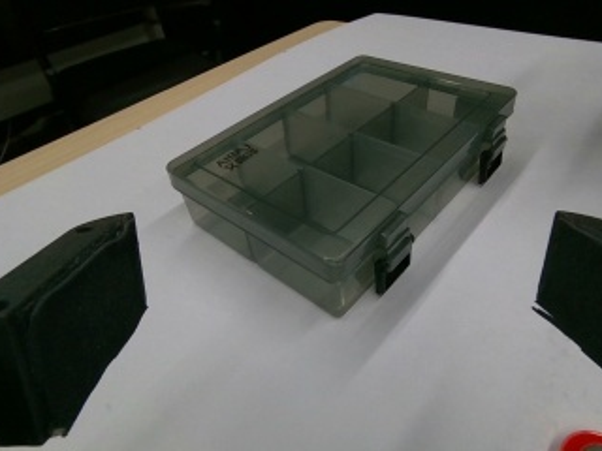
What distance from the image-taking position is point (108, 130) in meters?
0.44

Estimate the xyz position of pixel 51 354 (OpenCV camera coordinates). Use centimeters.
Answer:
(-3.8, 2.0, 6.3)

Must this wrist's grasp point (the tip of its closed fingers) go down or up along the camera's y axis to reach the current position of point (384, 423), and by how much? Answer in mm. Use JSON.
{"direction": "down", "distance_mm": 76}

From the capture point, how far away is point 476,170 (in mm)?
278

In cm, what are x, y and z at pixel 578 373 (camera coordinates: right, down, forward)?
(12.2, 6.5, 17.5)

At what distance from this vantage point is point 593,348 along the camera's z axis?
7.9 centimetres

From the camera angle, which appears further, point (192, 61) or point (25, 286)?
point (192, 61)

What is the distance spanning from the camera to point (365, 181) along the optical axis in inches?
11.02

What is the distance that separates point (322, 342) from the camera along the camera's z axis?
200mm

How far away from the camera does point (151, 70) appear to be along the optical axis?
1.11 metres

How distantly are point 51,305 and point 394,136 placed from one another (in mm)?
271

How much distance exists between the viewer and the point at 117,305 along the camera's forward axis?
0.263 ft

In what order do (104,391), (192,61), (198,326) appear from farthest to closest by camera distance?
(192,61) > (198,326) > (104,391)

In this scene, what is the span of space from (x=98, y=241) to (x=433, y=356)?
0.16m

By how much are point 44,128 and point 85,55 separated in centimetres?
53.3

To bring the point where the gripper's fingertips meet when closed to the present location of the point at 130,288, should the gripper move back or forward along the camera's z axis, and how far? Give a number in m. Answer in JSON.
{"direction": "back", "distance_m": 0.029}

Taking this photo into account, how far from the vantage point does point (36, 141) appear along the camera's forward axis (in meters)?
1.73

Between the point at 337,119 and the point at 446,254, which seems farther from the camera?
the point at 337,119

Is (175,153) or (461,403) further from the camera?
(175,153)

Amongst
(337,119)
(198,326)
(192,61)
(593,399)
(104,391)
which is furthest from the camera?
(192,61)

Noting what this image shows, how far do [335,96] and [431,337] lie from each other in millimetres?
203

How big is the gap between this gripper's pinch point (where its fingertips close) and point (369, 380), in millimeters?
96

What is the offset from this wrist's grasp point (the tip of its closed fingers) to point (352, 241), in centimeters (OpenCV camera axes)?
(1.1, 0.0, 7.3)

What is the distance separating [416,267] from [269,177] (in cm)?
9.8

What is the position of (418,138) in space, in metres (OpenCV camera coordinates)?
(0.083, -0.062, 0.285)

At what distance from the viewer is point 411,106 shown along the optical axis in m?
0.28

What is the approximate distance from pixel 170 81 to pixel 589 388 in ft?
3.55
